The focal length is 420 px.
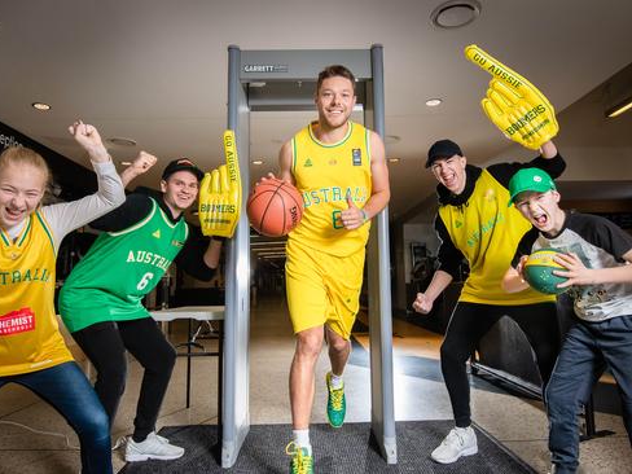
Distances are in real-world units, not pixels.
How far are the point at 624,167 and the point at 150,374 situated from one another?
948cm

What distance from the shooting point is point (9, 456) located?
2308 mm

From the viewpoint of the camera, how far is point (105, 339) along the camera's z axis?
2014mm

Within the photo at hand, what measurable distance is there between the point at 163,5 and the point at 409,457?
11.5ft

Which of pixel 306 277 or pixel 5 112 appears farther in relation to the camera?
pixel 5 112

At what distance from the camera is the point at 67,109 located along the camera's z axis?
507 centimetres

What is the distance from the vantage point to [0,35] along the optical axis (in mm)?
3505

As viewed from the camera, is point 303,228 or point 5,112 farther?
point 5,112

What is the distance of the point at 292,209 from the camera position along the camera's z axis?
6.32ft

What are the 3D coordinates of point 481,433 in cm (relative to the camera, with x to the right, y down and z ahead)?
(99, 118, 253)

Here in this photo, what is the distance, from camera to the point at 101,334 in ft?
6.61

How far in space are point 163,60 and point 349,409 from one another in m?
3.58

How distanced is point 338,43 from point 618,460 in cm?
360

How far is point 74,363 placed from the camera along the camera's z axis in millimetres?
1606

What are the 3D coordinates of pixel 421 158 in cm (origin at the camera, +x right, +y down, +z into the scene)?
(188, -140, 752)

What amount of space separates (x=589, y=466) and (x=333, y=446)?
1310 millimetres

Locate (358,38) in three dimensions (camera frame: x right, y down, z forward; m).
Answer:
(0.37, -1.76, 3.72)

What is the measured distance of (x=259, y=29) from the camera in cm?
352

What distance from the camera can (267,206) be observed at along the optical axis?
1.91 meters

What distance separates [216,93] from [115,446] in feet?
12.1

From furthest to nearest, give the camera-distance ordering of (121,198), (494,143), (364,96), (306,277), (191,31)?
(494,143), (191,31), (364,96), (306,277), (121,198)

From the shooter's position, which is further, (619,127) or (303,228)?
(619,127)

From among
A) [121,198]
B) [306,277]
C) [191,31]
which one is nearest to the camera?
[121,198]
